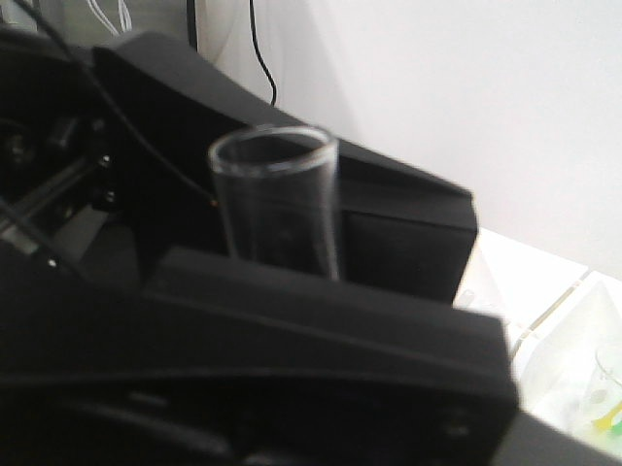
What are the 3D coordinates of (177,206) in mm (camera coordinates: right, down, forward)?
(-39, -4, 141)

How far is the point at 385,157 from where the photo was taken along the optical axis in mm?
131

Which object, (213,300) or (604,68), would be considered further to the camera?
(604,68)

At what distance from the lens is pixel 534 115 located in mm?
629

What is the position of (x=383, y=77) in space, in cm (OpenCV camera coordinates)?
(11.4, -23.0, 78.1)

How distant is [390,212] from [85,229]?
0.309ft

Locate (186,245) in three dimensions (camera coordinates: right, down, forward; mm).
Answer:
(-38, 8, 146)

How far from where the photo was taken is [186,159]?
13.0 cm

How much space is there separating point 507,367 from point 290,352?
0.091ft

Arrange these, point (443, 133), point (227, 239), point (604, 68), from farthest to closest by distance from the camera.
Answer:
point (443, 133)
point (604, 68)
point (227, 239)

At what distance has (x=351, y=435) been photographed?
0.216 ft

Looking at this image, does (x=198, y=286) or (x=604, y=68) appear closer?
(x=198, y=286)

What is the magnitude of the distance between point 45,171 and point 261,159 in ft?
0.208

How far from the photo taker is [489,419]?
0.060 meters

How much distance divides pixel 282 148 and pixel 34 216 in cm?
6.3

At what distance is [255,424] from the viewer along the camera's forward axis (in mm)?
64

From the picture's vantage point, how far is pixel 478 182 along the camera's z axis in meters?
0.707

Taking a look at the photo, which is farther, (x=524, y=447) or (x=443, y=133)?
(x=443, y=133)

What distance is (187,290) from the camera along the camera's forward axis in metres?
0.068

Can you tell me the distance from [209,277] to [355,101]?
79.7 cm

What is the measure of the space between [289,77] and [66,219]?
84.7cm

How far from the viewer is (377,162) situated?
0.122 metres

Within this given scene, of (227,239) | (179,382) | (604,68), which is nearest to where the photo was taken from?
(179,382)
